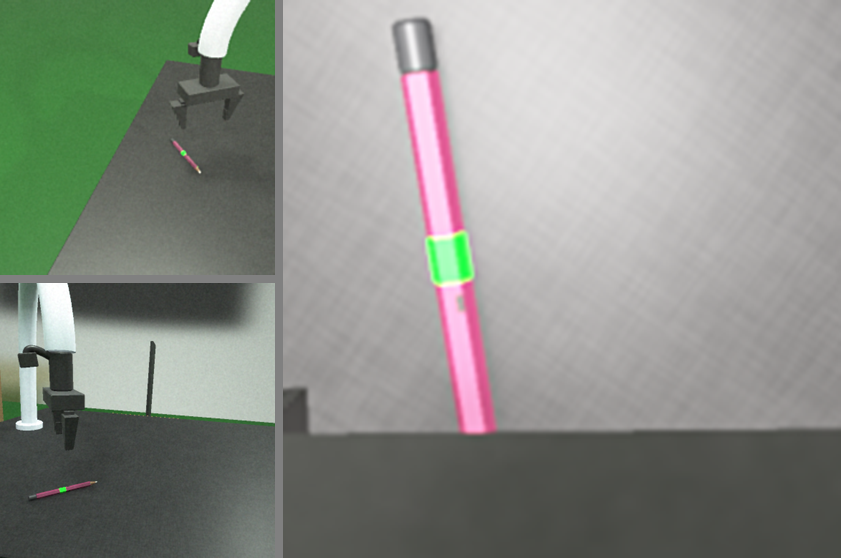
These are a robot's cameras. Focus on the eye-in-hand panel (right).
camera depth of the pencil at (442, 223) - 8.6 inches
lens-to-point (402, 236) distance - 9.0 inches
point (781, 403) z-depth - 9.3 inches
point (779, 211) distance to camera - 8.8 inches
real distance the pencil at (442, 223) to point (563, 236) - 1.2 inches
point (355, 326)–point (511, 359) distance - 1.6 inches
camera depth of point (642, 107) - 8.6 inches
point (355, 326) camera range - 9.2 inches
